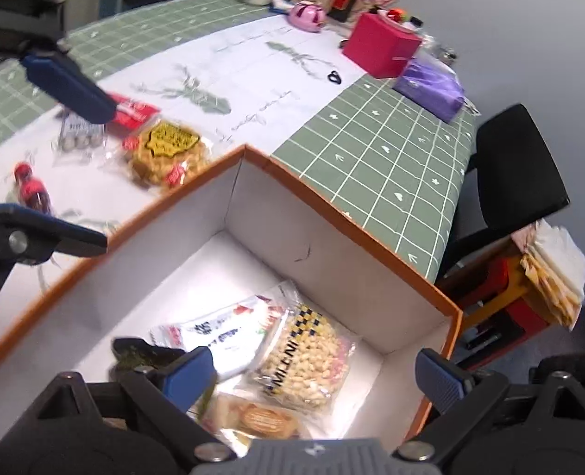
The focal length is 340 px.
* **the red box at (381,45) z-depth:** 64.7 centimeters.
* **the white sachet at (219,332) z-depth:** 28.2 centimeters.
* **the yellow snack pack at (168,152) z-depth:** 34.8 centimeters.
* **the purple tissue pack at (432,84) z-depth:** 65.0 centimeters.
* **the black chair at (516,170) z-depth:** 57.3 centimeters.
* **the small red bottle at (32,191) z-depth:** 26.6 centimeters.
